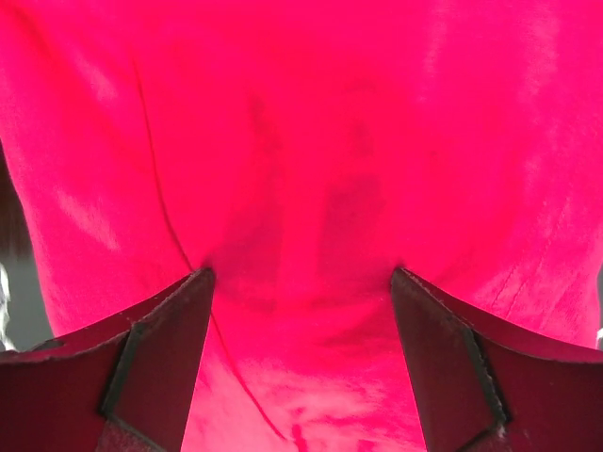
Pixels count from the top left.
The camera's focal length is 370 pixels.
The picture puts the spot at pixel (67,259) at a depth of 14.9 centimeters.
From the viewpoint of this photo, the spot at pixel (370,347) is 15.4 centimeters away.
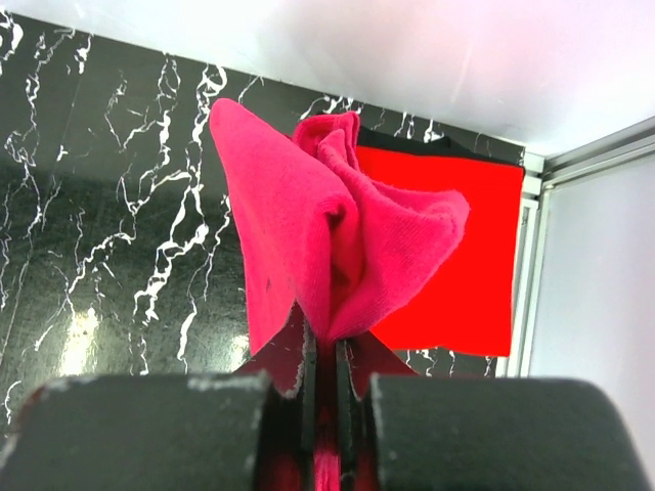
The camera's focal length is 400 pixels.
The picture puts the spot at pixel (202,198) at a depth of 42.2 centimeters.
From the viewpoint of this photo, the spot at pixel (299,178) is 12.4 centimeters away.
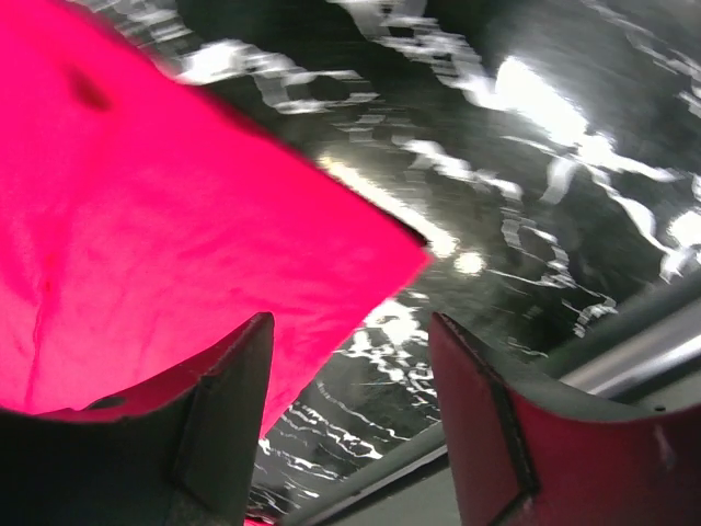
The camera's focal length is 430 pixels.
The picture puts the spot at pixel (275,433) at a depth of 35.2 centimeters.
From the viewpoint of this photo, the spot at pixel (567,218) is 19.8 centimeters away.
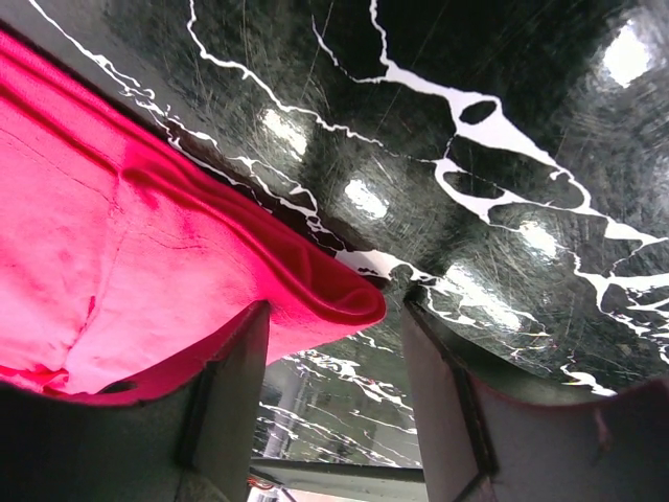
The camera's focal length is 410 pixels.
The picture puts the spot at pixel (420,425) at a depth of 11.6 centimeters.
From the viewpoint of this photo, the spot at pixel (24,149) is 12.3 centimeters away.
